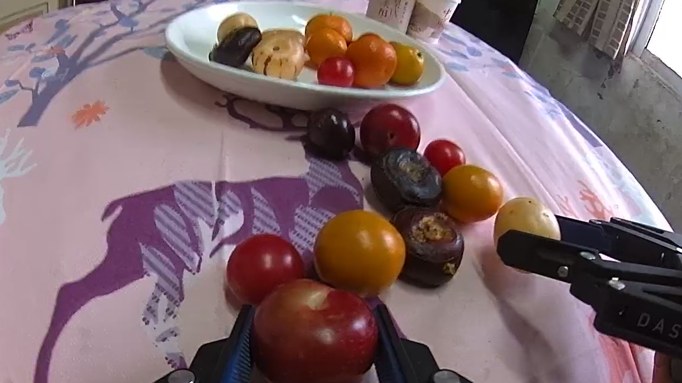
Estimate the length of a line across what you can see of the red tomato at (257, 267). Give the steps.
True span ≈ 2.9 cm
Endpoints: (228, 285), (293, 247)
Span in pixels = √((293 - 228)² + (285 - 247)²) = 75 px
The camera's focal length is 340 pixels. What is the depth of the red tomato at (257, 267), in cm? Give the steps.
Distance = focal length · true span / span in pixels = 340 · 2.9 / 75 = 13.1 cm
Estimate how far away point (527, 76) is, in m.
0.42
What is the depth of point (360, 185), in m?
0.20
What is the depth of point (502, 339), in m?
0.14
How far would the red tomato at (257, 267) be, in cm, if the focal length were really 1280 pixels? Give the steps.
Distance = focal length · true span / span in pixels = 1280 · 2.9 / 75 = 49.5 cm
